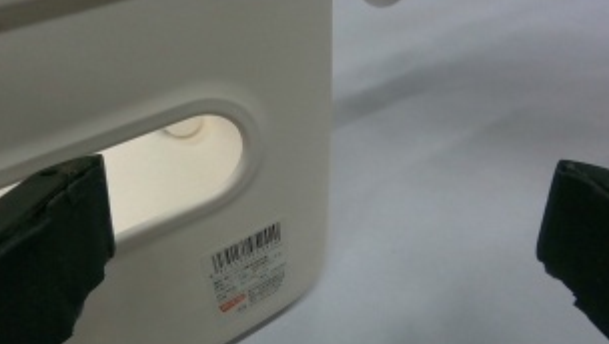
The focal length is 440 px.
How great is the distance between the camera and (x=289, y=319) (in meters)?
0.187

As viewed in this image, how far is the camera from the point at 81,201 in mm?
73

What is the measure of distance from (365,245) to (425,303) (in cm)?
3.9

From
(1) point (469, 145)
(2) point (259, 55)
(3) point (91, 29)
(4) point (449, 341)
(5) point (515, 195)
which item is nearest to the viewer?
(3) point (91, 29)

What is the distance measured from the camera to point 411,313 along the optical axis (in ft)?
0.613

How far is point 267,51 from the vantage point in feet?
0.348

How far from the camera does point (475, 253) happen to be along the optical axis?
0.209m

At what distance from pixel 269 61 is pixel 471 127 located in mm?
210

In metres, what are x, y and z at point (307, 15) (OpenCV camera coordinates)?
(0.001, -0.040, 0.109)

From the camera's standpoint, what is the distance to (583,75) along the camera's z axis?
1.067 ft

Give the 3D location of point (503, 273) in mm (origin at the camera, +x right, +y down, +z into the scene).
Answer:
(89, 45, 200)

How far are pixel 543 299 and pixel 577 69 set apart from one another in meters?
0.221

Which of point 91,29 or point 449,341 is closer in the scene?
point 91,29

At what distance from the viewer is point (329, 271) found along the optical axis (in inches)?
8.06

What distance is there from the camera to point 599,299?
2.88 inches

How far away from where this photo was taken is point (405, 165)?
258mm

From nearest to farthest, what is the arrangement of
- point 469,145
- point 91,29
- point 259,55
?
point 91,29, point 259,55, point 469,145

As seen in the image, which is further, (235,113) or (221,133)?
(221,133)

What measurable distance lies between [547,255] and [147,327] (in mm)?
114

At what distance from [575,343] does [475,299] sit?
38 millimetres

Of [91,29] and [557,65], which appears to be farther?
[557,65]

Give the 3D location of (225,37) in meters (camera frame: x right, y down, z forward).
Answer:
(-0.018, -0.031, 0.097)

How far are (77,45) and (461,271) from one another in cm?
18.0
